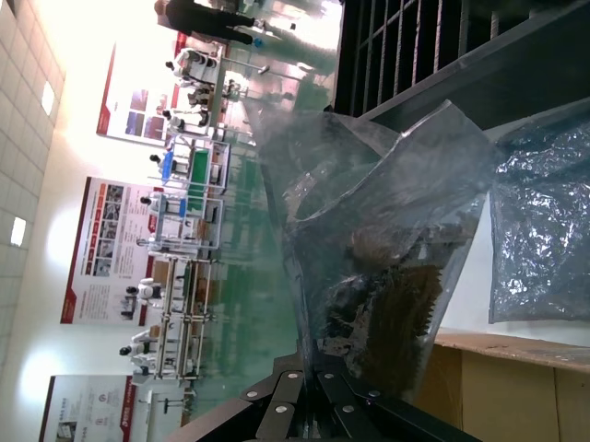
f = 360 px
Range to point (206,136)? That's 6.033 m.
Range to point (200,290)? That's 6.043 m.
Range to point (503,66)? That's 0.332 m.
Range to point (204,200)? That's 6.047 m.
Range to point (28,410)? That's 5.775 m.
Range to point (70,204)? That's 5.997 m.
